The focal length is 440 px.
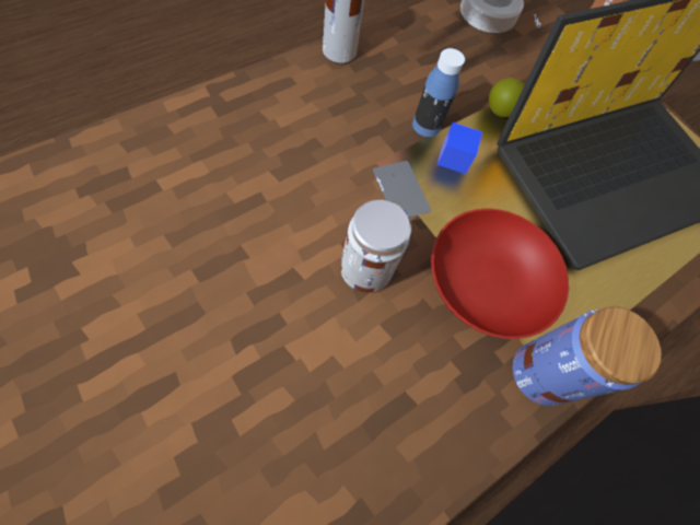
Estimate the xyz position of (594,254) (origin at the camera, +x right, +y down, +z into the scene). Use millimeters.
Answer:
(319, -11, 579)

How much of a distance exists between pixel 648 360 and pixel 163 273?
0.497 metres

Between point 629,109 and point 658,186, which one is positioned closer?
point 658,186

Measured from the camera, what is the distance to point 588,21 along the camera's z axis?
49.3cm

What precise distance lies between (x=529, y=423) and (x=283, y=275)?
327mm

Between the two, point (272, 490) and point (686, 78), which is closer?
point (272, 490)

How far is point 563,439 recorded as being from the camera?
1.177 metres

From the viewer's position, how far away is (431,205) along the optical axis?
1.958 feet

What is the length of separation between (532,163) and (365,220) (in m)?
0.322

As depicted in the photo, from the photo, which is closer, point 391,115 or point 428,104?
point 428,104

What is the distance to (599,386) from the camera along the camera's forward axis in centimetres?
39.2

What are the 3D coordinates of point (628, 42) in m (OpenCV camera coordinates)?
(0.347, -0.275, 0.553)

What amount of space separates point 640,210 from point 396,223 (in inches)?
15.70

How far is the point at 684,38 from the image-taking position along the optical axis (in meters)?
0.596

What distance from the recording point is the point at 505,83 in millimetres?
635

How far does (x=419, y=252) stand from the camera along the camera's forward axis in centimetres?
56.6

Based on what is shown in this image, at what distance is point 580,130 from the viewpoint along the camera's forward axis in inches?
26.22
